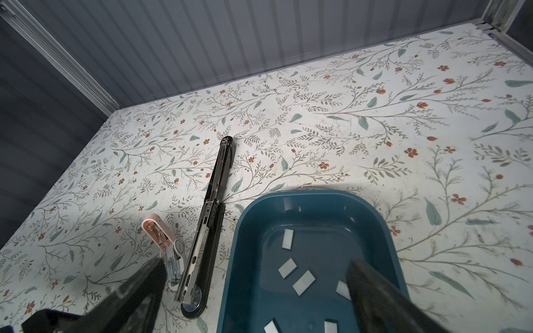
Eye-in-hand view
which is further from the gripper's fingertips, the blue tray at (239,230) or the long black stapler at (214,198)? give the object's name.
=> the long black stapler
In the camera's frame, what displacement brings the small pink stapler at (161,234) to where the long black stapler at (214,198) is? Give left/right, up/down and forward/back.
=> 0.078 meters to the right, then 0.049 meters up, then 0.025 meters forward
